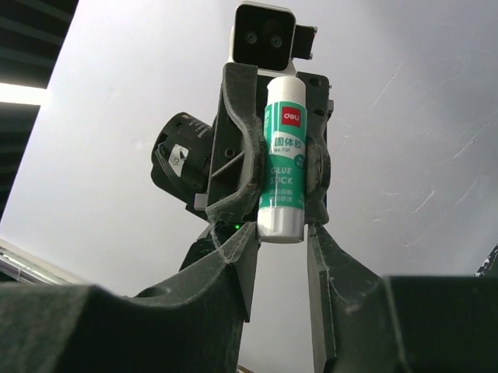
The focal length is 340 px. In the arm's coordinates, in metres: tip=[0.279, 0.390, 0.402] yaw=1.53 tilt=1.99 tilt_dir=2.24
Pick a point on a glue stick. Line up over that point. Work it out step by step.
Glue stick: pixel (280, 217)
Spot straight below the gripper: (280, 229)
Offset right in the picture ≈ 0.006 m
Offset up in the picture ≈ -0.014 m (measured in the arm's xy plane; from this camera angle, the point appears above the landing spot)
Picture right, in the arm's axes = (cos(yaw), sin(yaw)) = (cos(1.53), sin(1.53)) = (0.041, 0.999)
Picture up, in the arm's axes = (-sin(yaw), cos(yaw)) = (-0.999, 0.041)
Move = offset right · picture right + offset up · picture up = 0.006 · (0.041, 0.999) + (-0.014) · (-0.999, 0.041) = (0.014, 0.005) m
New position = tip + move = (0.279, 0.390) + (0.014, 0.005) = (0.293, 0.395) m
Length of the move = √(0.014² + 0.005²) = 0.015 m
Already lined up (within 0.02 m)? 0.015 < 0.02, so yes
